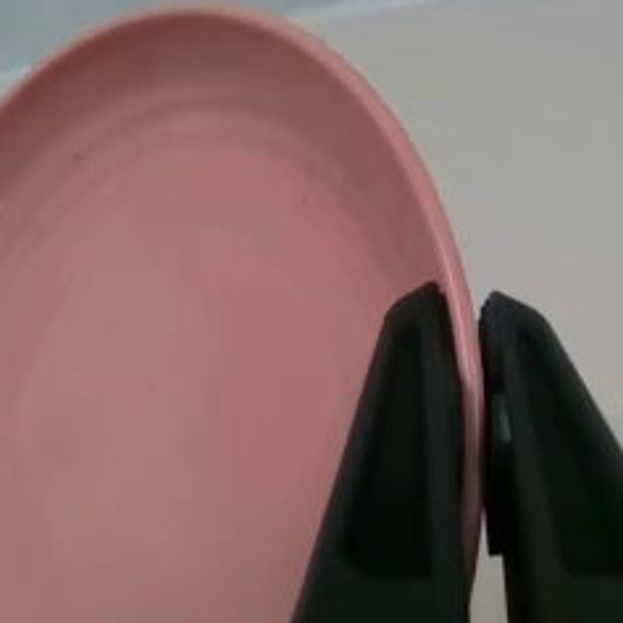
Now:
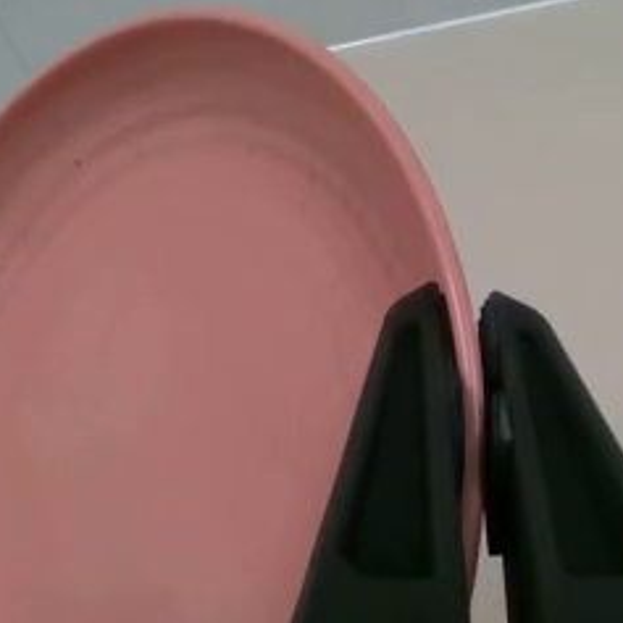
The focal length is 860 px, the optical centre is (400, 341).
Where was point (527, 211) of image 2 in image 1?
out of view
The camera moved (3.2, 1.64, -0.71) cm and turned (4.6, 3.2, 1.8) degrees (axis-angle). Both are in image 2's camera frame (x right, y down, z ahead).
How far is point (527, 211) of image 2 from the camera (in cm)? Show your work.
Same point in image 1: out of view, so can't triangulate
Depth by eye ≈ 42.8 cm
